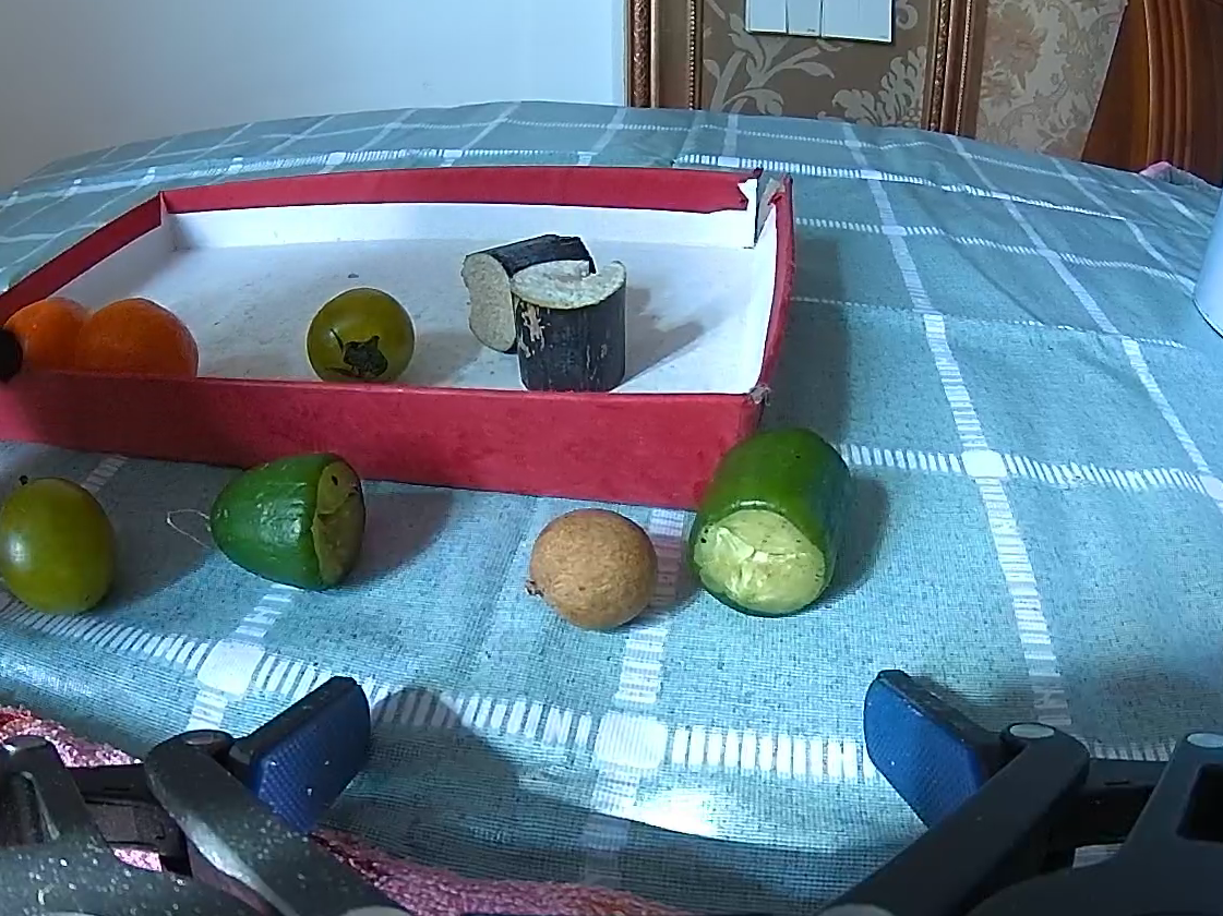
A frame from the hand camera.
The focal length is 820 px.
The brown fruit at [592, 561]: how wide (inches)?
1.0 in
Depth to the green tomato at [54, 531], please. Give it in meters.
0.162 m
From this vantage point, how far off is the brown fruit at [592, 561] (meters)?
0.165 m
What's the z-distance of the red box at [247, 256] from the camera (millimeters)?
359 mm
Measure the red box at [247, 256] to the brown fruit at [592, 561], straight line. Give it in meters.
0.293 m
